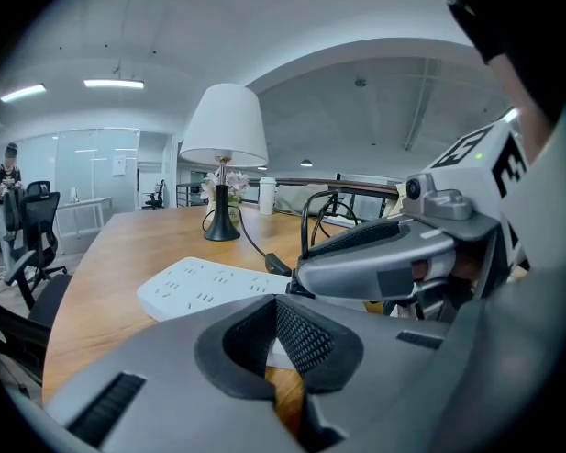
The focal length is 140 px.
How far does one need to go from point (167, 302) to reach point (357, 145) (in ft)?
18.290

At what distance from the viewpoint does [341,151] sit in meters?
4.583

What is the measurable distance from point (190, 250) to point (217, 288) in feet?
0.588

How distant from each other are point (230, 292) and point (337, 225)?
0.580 m

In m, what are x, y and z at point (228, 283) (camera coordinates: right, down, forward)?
(-0.058, 0.061, 0.136)

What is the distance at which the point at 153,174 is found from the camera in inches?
131.77

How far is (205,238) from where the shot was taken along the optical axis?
317 millimetres

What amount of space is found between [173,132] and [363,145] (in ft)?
18.988

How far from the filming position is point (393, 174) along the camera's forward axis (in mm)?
4375

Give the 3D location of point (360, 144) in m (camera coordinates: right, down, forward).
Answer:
(2.639, -2.778, 4.001)

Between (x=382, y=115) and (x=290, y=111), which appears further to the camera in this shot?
(x=290, y=111)

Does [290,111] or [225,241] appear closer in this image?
[225,241]

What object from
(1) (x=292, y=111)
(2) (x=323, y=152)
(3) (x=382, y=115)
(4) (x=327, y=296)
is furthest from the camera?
(2) (x=323, y=152)

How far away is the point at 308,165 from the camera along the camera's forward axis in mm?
5998

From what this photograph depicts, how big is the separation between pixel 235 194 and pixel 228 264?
0.275 m

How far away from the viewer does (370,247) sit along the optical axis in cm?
8.0

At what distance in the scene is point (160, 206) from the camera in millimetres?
3795

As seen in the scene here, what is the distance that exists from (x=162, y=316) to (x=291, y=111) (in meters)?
4.459

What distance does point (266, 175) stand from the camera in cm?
737.1

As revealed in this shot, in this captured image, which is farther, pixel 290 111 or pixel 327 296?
pixel 290 111

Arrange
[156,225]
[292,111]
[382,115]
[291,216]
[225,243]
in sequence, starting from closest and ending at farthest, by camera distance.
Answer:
[225,243] < [156,225] < [291,216] < [382,115] < [292,111]

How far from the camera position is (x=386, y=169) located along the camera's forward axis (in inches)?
172.94

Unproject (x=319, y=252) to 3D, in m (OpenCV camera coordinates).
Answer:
(0.033, 0.023, 0.122)
